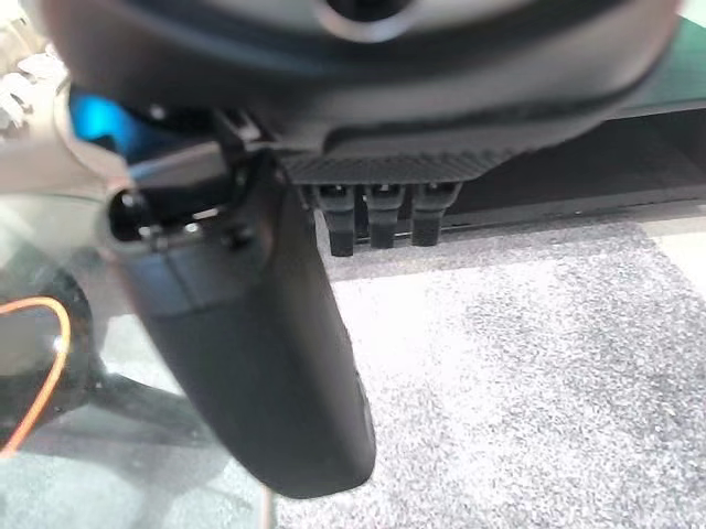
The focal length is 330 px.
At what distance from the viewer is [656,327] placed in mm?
443

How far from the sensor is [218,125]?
0.187ft

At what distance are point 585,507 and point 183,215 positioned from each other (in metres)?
0.459

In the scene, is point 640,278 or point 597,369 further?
point 640,278

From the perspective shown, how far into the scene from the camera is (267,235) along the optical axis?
6.1 centimetres

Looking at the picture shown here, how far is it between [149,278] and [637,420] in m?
0.511

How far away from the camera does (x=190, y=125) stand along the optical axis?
2.19 inches

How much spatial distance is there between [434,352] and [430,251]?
20.2 cm

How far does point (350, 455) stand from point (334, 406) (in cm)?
1.9

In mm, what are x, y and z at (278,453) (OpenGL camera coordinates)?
(-17, -42, -78)

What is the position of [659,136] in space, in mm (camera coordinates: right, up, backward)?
(576, 261, -620)

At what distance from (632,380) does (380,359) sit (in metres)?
0.313

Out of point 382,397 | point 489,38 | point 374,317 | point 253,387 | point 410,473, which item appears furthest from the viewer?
point 374,317

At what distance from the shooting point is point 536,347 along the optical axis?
45.4cm

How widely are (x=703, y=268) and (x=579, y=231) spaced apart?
0.167 metres

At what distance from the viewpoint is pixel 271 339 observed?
66 mm

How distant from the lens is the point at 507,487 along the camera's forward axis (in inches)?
14.14

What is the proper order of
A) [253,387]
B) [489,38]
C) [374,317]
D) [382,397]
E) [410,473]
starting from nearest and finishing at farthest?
[489,38] < [253,387] < [410,473] < [382,397] < [374,317]

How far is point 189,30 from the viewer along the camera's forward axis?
44 millimetres

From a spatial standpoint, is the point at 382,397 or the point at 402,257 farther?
the point at 402,257

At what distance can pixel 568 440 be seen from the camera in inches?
14.88

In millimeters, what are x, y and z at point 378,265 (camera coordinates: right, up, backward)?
(48, 18, -606)
